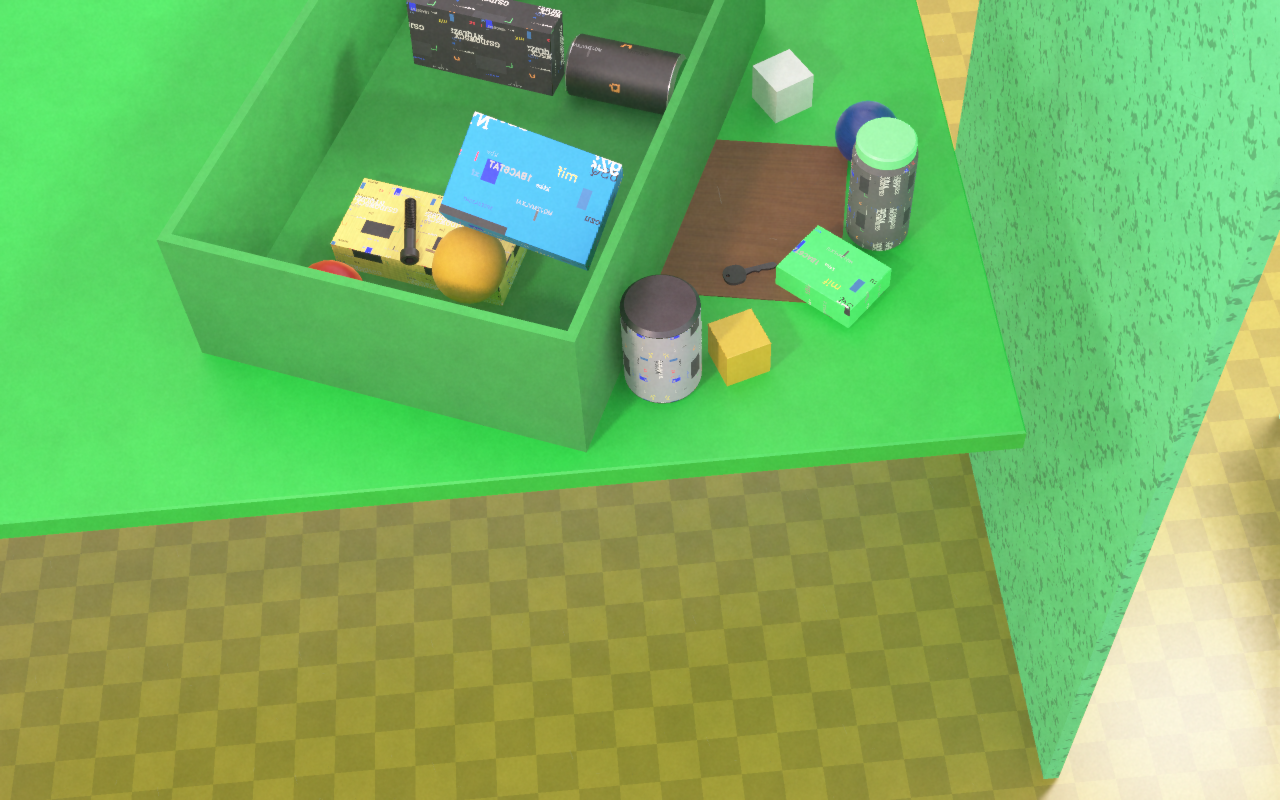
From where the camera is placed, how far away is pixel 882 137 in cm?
165.4

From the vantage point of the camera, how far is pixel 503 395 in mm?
1587

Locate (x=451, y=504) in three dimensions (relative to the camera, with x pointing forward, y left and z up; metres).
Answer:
(2.560, 0.277, -0.154)

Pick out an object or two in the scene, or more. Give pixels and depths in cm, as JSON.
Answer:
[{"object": "cube", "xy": [782, 86], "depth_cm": 182.1}, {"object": "key", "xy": [741, 273], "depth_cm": 173.1}]

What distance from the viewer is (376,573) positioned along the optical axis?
2497 mm

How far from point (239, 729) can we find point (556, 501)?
0.55 metres

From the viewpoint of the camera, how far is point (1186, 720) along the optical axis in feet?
7.62

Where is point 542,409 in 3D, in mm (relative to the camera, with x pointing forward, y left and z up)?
(1585, 89, -9)

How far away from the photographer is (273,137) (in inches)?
67.67

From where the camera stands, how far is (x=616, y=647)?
241.5 centimetres

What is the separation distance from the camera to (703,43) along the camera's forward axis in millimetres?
1685

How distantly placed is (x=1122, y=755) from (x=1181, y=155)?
103.2cm

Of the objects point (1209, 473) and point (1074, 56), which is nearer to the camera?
point (1074, 56)

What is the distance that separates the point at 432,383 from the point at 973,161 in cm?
104.9

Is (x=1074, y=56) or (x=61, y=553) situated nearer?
(x=1074, y=56)

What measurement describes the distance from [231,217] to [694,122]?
1.510 feet

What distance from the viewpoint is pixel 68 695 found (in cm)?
240.3

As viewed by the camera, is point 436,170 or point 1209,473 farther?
point 1209,473
